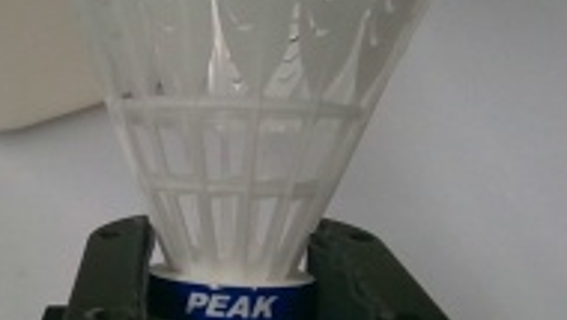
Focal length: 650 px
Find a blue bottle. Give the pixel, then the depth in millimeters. no blue bottle in view
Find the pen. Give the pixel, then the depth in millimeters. not in frame
